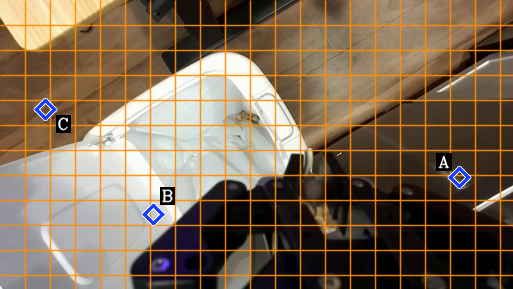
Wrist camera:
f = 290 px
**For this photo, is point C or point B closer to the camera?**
Point B.

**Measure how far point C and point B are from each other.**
85.5 cm.

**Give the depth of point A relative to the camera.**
44.1 cm.

